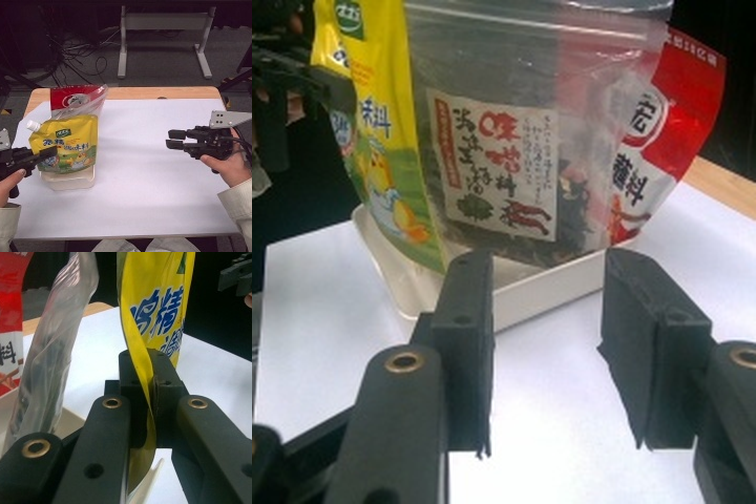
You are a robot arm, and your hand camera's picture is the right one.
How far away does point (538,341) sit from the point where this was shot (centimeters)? 37.6 cm
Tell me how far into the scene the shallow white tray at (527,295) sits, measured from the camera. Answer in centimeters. 37.0 cm
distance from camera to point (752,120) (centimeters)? 141.4 cm
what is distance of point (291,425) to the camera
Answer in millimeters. 338 mm
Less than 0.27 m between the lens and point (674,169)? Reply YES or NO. NO
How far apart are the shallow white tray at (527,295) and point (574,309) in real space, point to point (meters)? 0.054 m
